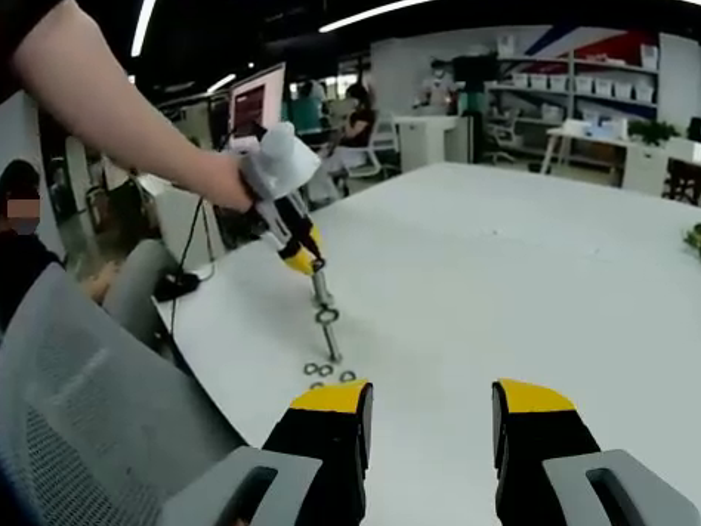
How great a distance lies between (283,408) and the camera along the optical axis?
0.324 metres

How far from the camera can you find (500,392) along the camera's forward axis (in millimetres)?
90

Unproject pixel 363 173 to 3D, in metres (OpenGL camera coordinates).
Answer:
(0.094, 0.764, -2.607)

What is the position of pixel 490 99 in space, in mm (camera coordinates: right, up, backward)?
(2280, 2826, -4424)

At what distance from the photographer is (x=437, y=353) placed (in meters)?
0.359

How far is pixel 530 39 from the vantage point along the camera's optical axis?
11.523ft

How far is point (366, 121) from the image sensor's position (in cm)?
247.1

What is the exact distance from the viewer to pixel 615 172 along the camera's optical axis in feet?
9.148

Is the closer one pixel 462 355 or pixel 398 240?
pixel 462 355

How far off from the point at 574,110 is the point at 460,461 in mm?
5271

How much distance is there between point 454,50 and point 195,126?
4.981m

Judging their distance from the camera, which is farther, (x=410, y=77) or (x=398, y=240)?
(x=410, y=77)

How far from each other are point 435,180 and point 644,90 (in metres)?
4.613

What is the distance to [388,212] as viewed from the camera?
31.78 inches

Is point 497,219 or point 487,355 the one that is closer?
point 487,355

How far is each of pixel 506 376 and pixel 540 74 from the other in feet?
17.635

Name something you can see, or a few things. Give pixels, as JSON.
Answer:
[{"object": "silver washer", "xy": [329, 319]}, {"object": "seated person", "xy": [15, 240]}, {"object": "grey mesh chair", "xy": [86, 396]}]

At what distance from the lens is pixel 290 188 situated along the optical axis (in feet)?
1.133
